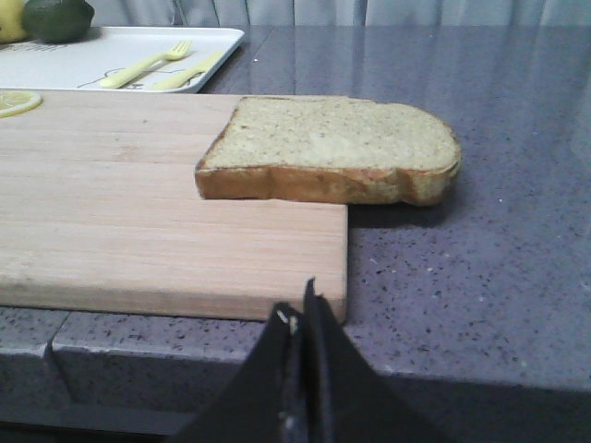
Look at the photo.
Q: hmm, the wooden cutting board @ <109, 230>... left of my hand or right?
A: It's left for the wooden cutting board @ <109, 230>.
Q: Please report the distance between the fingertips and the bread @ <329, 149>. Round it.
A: Around 16 cm, I'd say.
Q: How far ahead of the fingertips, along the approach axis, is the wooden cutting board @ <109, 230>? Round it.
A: That'd be 11 cm.
